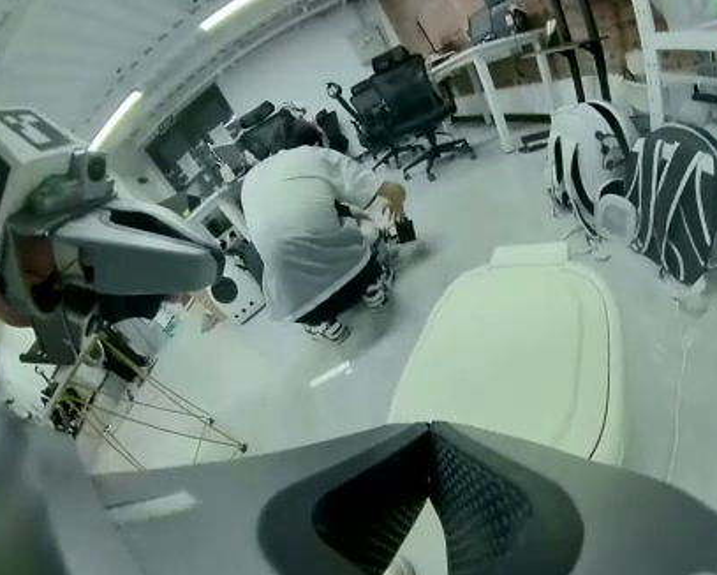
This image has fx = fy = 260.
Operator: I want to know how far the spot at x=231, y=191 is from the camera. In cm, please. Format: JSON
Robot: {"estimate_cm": 197.0}
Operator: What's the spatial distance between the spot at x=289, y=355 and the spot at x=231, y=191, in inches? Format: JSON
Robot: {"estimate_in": 55.6}
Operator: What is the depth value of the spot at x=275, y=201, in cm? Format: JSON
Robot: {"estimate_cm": 79.0}
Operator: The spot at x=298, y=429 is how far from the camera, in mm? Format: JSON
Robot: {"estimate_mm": 900}
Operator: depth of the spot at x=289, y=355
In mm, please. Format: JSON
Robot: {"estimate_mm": 1261}
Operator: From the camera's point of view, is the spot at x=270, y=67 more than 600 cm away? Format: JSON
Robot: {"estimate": false}
